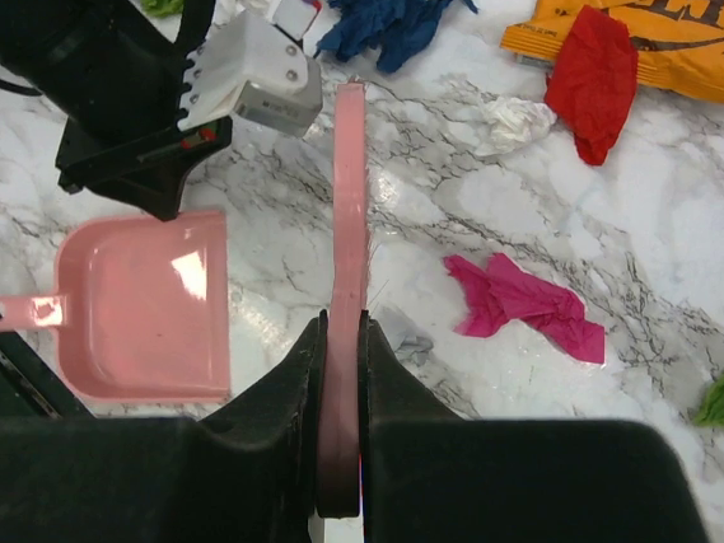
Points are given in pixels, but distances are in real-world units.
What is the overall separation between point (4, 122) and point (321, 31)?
28.4 centimetres

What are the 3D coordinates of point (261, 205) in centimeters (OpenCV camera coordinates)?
(-7.7, -5.1, 38.3)

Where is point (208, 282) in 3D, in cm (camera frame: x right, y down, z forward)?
(-11.9, 0.9, 38.6)

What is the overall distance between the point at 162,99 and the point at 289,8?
0.273 ft

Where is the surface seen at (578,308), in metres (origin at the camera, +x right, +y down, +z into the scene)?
(0.143, 0.024, 0.328)

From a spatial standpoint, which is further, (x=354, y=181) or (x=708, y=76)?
(x=708, y=76)

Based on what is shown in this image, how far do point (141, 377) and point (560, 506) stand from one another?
40.4 cm

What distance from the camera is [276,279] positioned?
37.8 cm

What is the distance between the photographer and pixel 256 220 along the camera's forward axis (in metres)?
0.383

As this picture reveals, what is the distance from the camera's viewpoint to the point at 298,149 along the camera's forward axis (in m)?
0.379

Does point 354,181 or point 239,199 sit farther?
point 239,199

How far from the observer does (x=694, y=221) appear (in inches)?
13.05

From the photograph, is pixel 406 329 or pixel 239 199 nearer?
pixel 406 329

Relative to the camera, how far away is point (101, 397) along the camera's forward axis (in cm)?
38.0

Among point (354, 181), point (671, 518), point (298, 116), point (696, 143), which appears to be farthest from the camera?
point (696, 143)

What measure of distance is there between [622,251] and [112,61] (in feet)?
1.074

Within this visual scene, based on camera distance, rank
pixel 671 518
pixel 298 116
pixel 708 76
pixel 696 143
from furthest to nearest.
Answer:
pixel 696 143, pixel 708 76, pixel 298 116, pixel 671 518

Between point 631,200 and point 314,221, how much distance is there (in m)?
0.224

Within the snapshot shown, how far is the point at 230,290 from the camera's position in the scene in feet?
1.259

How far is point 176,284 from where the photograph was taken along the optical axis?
1.281 ft

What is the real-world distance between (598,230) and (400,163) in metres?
0.147

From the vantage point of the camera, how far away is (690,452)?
32.7 centimetres

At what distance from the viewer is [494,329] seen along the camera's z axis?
1.117 feet
